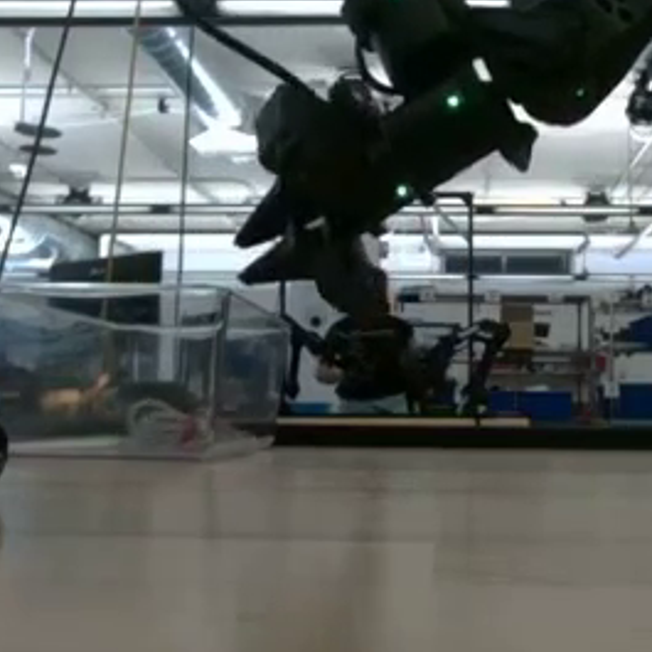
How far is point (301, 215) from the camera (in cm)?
57.9
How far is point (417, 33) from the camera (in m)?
0.492
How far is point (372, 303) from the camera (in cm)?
49.1
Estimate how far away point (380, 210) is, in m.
0.521
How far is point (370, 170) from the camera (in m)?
0.494
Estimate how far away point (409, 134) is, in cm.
49.1
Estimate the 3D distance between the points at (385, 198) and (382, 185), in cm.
0.9
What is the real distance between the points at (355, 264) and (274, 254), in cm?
8.0
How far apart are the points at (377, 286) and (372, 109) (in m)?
0.115
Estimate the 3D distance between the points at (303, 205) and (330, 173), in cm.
11.3
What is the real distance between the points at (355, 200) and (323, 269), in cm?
6.1
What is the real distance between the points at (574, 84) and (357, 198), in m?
0.149
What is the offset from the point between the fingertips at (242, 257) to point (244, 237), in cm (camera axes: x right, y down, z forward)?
0.0, -1.5, 0.7
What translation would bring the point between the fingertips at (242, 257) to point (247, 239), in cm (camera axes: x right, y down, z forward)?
0.1, -1.3, 1.0
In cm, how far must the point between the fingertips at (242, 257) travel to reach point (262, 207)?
3.8
